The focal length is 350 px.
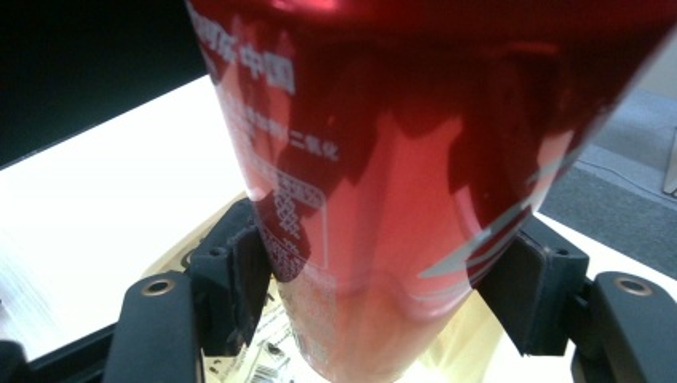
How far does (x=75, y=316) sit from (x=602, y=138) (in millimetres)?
1893

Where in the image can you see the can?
[399, 198]

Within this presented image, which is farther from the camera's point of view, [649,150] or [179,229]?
[649,150]

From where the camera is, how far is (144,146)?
1.404 feet

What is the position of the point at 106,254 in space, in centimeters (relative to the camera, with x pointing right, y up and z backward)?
(-22.0, -6.0, -32.7)

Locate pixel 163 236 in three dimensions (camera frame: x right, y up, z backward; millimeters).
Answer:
(-172, -45, -342)

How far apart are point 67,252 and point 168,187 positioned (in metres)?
0.11

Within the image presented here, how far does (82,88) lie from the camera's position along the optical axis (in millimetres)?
837

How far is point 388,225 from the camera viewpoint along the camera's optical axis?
5.0cm

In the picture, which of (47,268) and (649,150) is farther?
(649,150)

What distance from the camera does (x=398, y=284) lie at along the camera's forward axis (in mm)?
62

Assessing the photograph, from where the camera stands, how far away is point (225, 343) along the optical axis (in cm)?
7.3

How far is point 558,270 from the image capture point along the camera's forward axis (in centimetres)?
6.8

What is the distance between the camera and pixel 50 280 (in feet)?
1.01

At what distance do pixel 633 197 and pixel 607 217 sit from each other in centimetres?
18.6

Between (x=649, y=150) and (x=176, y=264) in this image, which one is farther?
(x=649, y=150)

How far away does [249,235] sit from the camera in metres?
0.08
